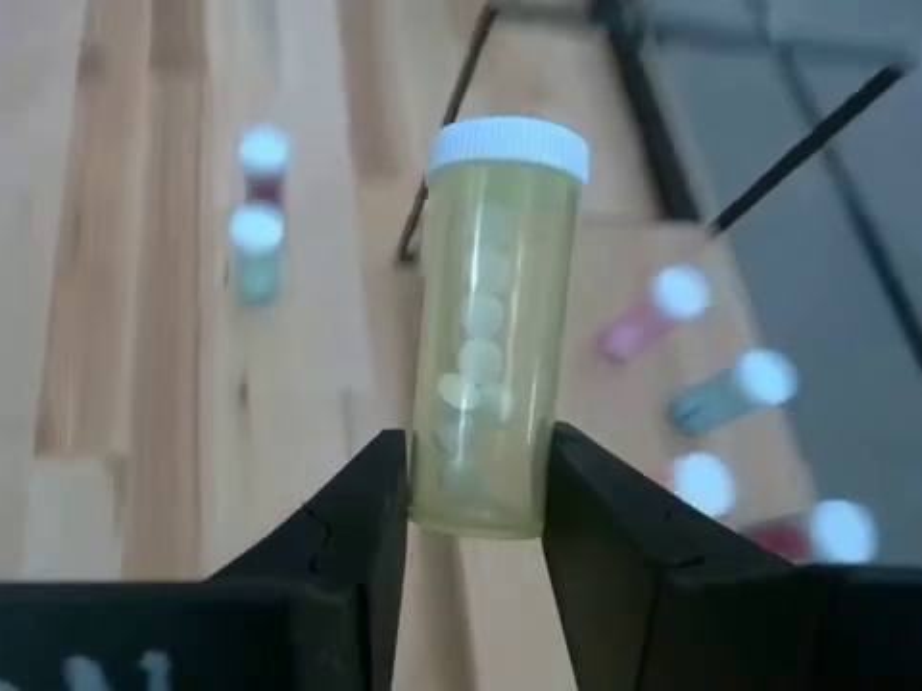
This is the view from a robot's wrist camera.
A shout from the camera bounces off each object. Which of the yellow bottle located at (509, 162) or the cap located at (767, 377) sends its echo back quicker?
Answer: The yellow bottle.
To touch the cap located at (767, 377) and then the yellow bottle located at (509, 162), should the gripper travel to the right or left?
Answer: Left.
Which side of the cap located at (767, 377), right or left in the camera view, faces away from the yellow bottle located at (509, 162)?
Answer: Right.
